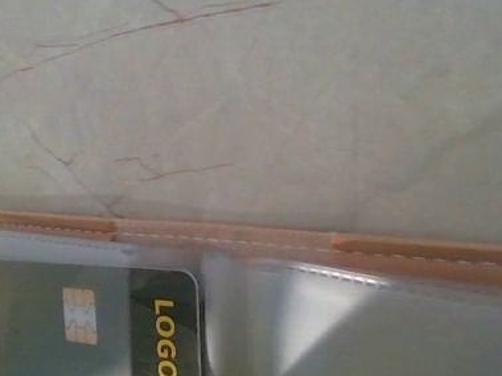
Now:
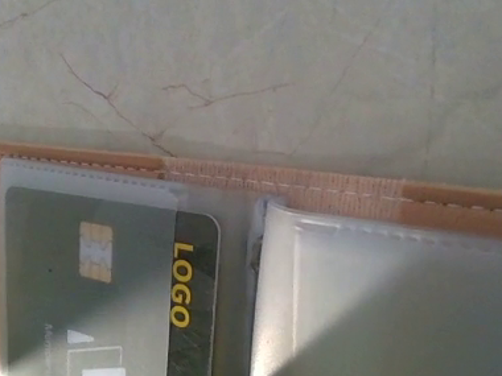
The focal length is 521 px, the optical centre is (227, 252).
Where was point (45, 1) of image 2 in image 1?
[10, 72]
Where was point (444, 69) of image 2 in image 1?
[363, 161]
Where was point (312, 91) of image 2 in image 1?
[249, 172]
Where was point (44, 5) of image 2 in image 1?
[9, 75]
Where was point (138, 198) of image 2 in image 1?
[94, 262]
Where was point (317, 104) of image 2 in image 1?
[254, 185]
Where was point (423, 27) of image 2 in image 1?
[345, 122]
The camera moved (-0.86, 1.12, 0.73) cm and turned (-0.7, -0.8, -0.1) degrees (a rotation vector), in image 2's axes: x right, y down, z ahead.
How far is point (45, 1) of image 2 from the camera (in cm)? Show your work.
Same point in image 1: (10, 72)
Lens distortion: small
With the camera's turn undone = (10, 72) rotated by (0.7, 0.8, 0.1) degrees = (18, 66)
Disparity in y = 66 - 1 = 65 px
Pixels from centre = 66 - 252 = -186 px
Depth = (focal length * move down - pixels from centre * move ahead) / disparity = (521 * 1.12 - (-186) * 0.73) / 65 = (583.52 - (-135.78)) / 65 = 719.3 / 65 = 11.1 cm
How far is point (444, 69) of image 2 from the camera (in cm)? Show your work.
Same point in image 1: (363, 161)
Lens distortion: small
With the camera's turn undone = (363, 161) rotated by (0.7, 0.8, 0.1) degrees = (371, 154)
Disparity in y = 154 - 69 = 85 px
Pixels from centre = 154 - 252 = -98 px
Depth = (focal length * move down - pixels from centre * move ahead) / disparity = (521 * 1.12 - (-98) * 0.73) / 85 = (583.52 - (-71.54)) / 85 = 655.06 / 85 = 7.7 cm
